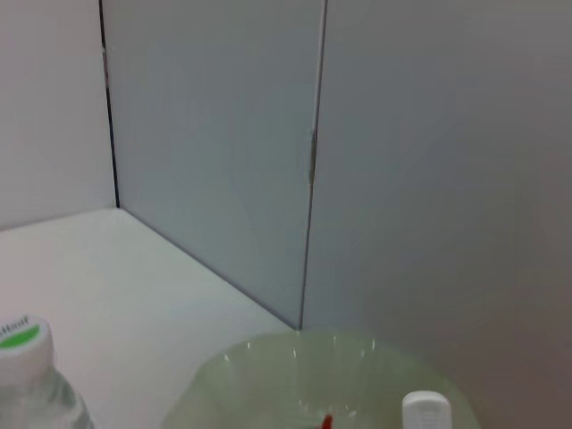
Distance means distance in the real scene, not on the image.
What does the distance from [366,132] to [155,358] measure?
282 mm

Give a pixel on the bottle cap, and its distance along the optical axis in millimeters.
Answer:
[18, 336], 240 millimeters

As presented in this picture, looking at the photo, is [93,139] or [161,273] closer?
[161,273]

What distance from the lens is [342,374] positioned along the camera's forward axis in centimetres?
45.1

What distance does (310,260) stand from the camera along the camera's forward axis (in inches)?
20.25

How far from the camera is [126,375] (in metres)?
0.481

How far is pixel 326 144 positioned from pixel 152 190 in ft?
1.130

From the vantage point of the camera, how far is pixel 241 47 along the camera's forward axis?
0.517 metres

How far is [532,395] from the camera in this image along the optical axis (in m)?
0.372

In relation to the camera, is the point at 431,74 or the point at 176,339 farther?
the point at 176,339

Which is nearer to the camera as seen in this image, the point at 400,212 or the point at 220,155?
the point at 400,212

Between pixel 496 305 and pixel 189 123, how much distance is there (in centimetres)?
39.1

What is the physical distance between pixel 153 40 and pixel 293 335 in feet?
1.277

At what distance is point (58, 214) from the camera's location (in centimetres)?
77.2

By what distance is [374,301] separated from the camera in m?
0.463

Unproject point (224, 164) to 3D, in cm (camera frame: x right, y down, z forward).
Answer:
(-7.3, -5.6, 58.4)

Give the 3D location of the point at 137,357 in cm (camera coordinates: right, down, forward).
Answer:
(-14.4, 13.1, 50.5)

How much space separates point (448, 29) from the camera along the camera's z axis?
14.00 inches
